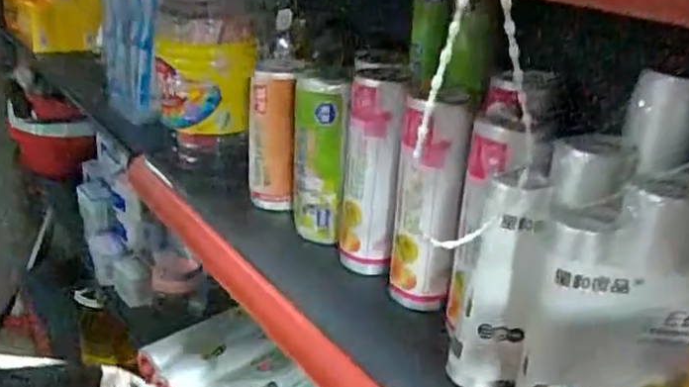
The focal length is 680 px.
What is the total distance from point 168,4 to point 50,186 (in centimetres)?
93.1

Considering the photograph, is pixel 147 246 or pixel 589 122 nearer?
pixel 589 122

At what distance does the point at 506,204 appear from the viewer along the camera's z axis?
1.628 ft

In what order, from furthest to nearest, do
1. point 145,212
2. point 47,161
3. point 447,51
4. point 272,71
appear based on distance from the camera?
point 47,161, point 145,212, point 272,71, point 447,51

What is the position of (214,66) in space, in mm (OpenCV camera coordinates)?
(-171, -166, 887)

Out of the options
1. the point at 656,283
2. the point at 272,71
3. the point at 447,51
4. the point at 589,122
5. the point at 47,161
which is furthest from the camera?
the point at 47,161

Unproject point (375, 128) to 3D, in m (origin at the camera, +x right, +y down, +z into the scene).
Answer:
(0.029, -0.062, 0.657)

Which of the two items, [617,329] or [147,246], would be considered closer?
[617,329]

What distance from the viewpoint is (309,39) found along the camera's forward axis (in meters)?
0.953

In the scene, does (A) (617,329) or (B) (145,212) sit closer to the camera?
(A) (617,329)

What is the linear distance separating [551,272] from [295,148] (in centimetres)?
38.0

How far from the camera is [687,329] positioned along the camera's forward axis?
0.445m

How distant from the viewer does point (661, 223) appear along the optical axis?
16.74 inches

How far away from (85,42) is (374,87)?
1.050 m

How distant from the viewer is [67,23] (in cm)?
150.7

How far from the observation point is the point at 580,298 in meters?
0.448

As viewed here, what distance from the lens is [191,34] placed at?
39.25 inches

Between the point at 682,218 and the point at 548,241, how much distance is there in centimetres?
7.9

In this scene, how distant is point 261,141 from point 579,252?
0.463m

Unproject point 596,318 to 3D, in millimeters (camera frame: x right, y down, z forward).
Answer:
(162, 81, 452)

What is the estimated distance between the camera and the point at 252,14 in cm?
94.8

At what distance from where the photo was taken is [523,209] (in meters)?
0.497
